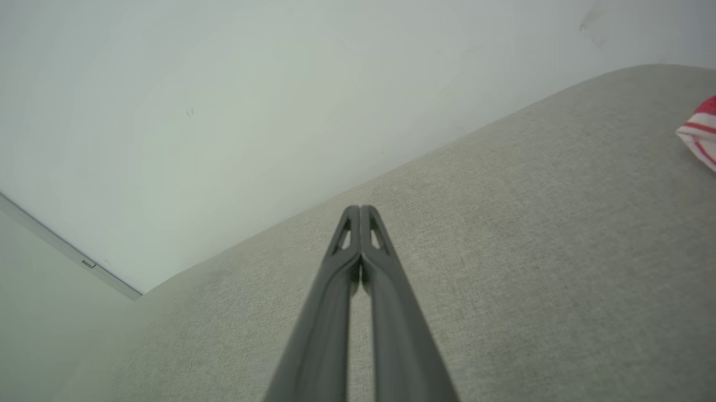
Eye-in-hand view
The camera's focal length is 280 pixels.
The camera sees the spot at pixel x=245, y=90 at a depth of 55.0 cm.
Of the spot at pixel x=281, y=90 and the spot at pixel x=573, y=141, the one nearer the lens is the spot at pixel x=573, y=141.
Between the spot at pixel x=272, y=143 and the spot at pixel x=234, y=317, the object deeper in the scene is the spot at pixel x=272, y=143.
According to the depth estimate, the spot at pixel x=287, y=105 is 56.1 cm from the camera.
